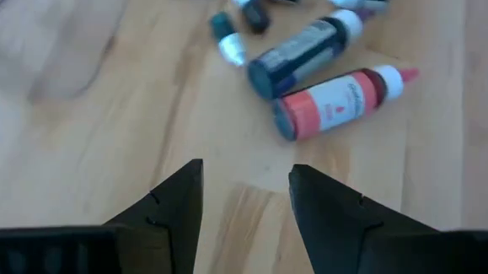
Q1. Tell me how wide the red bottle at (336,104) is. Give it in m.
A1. 0.033 metres

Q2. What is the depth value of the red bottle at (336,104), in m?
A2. 0.193 metres

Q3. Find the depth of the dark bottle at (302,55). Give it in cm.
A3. 20.0 centimetres

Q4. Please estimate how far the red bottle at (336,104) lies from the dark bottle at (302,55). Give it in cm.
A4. 4.3 centimetres

